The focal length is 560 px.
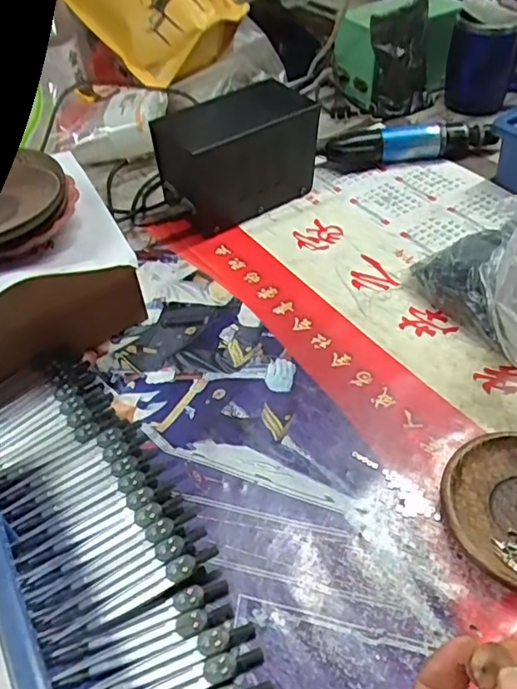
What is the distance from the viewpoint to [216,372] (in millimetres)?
476

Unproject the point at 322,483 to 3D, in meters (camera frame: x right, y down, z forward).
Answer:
(0.046, 0.100, 0.401)

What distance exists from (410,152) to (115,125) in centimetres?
34.5

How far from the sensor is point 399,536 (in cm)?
36.7

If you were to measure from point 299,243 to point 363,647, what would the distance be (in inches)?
15.19

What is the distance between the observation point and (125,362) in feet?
1.615

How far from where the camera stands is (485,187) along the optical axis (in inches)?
24.60

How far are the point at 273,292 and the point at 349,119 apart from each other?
33.9 cm

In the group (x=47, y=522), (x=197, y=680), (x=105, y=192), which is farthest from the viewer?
(x=105, y=192)

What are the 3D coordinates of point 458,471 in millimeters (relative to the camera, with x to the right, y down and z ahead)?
(138, 87, 381)

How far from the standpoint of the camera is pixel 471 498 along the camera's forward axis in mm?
374

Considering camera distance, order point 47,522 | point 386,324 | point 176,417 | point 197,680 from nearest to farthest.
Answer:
point 197,680 → point 47,522 → point 176,417 → point 386,324

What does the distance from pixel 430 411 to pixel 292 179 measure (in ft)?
1.059

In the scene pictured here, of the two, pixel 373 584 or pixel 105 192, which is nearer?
pixel 373 584

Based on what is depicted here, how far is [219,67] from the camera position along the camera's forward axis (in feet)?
2.524

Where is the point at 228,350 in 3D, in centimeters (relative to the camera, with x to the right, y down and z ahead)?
(-2.7, 0.5, 49.4)

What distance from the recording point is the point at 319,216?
60.9cm

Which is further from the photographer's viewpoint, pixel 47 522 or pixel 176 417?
pixel 176 417

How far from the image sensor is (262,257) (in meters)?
0.574

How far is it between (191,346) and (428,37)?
513 mm

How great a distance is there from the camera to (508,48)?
678 millimetres

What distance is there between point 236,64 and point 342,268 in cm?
42.4
